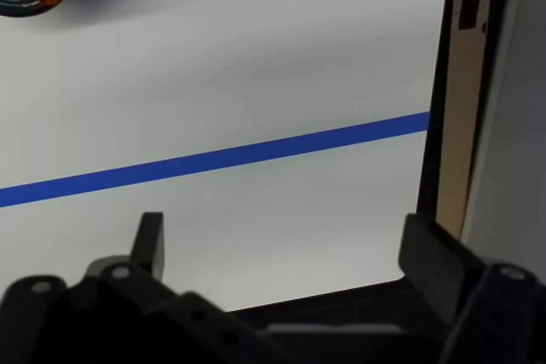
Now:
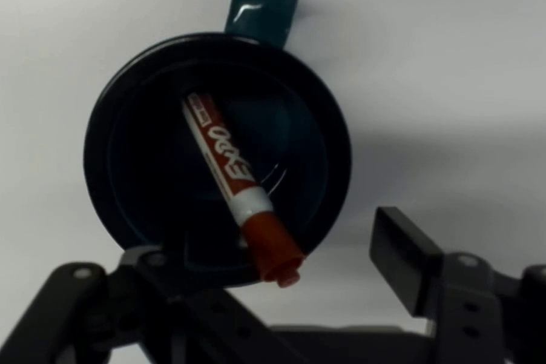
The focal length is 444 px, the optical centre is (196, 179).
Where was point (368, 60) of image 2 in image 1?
out of view
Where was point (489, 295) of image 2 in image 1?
on the gripper
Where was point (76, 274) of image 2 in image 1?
on the gripper
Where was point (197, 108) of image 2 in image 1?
out of view
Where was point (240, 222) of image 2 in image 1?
out of view
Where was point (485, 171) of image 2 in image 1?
out of view
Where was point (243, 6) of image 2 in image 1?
out of view
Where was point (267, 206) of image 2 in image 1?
out of view
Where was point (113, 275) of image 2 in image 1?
on the gripper
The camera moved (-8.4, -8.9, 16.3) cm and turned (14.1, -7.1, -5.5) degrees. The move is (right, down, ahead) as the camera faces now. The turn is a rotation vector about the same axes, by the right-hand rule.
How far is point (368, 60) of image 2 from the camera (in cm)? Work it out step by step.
Same point in image 1: out of view, so can't triangulate
Depth ≈ 24.4 cm
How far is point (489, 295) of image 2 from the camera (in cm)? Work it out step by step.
Same point in image 1: it moves with the camera, so can't triangulate
Depth ≈ 9.8 cm
